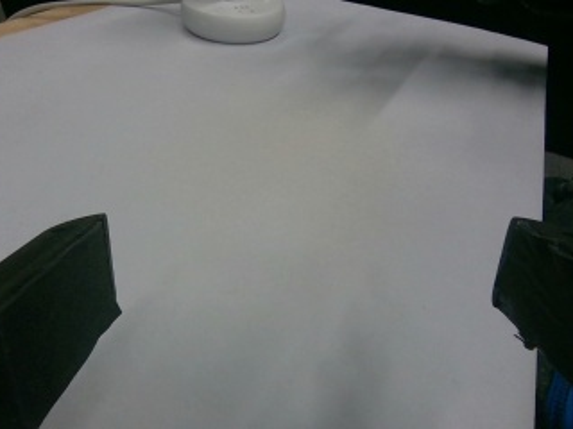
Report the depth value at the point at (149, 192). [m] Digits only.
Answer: 0.227
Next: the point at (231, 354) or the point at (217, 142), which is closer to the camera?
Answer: point at (231, 354)
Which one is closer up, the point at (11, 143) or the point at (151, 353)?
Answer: point at (151, 353)
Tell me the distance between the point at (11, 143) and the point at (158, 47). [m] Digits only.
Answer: 0.198
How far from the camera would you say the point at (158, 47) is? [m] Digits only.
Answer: 0.391
